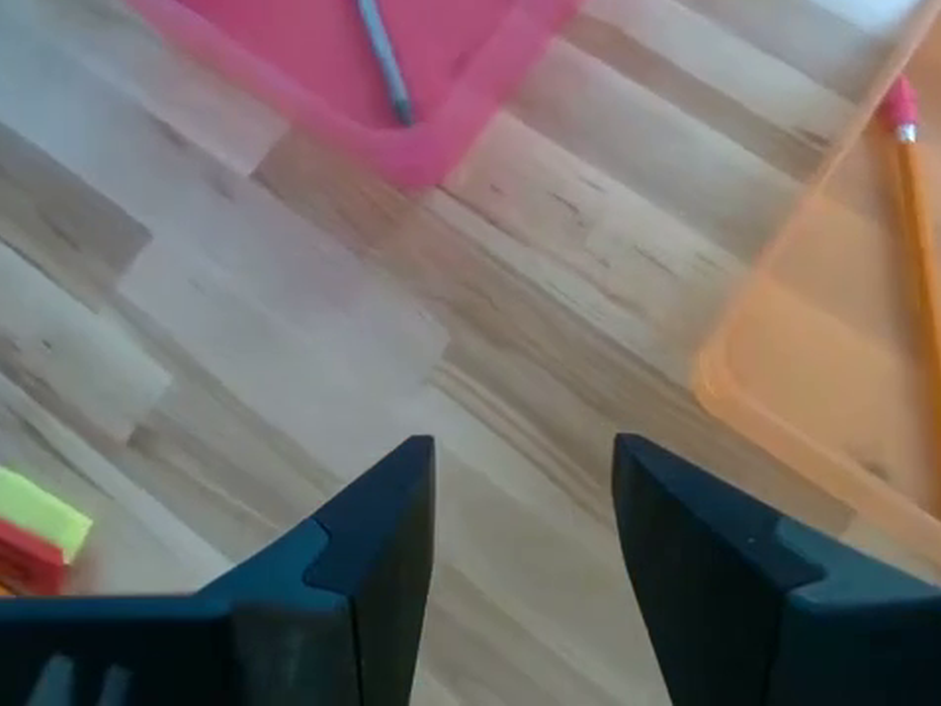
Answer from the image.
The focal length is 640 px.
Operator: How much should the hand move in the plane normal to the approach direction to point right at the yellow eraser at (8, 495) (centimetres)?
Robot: left: 20.3 cm, down: 9.2 cm
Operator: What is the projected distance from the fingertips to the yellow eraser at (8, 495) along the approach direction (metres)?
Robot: 0.129 m
